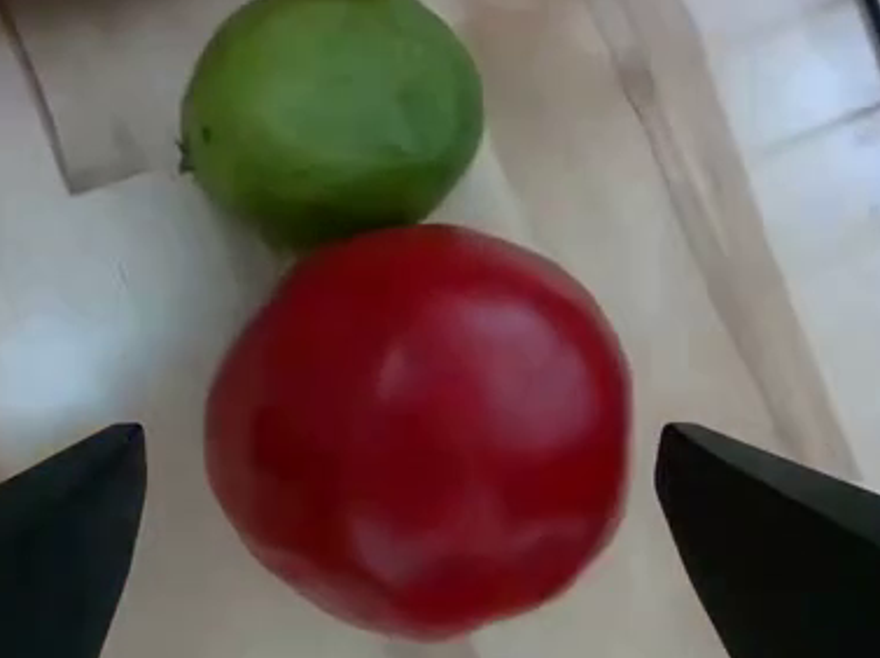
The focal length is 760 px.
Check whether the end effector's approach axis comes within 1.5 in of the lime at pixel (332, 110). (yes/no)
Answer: No.
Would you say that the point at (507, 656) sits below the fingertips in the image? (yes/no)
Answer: Yes.
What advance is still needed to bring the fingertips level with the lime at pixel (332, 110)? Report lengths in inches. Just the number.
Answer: 1.1
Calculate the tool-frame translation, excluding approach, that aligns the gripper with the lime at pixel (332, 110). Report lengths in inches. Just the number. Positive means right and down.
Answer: [-0.5, -1.8]
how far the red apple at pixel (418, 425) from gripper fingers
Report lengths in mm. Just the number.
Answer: 12
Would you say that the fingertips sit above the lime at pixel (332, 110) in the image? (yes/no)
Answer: No.
